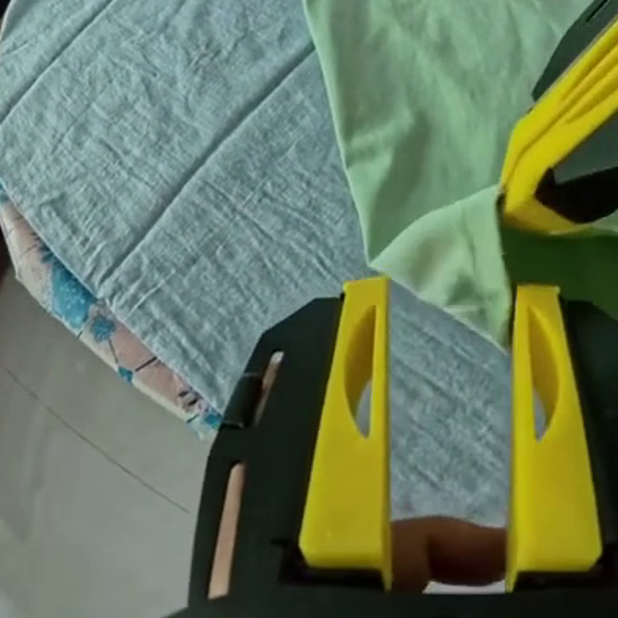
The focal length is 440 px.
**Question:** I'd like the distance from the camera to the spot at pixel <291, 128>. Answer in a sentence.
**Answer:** The spot at pixel <291, 128> sits about 44.0cm away.

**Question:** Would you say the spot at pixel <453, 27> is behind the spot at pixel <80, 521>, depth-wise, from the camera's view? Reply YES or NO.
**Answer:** NO

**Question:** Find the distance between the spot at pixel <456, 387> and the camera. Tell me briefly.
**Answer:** Maybe 32.8cm.

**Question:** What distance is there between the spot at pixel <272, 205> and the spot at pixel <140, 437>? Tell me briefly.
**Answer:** About 175.2cm.

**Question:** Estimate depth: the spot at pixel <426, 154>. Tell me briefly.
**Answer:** Maybe 38.2cm.

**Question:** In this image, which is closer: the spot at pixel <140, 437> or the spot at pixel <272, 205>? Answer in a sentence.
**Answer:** That would be the spot at pixel <272, 205>.

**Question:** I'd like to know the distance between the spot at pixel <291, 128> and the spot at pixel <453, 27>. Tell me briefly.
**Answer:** Close to 21.1cm.

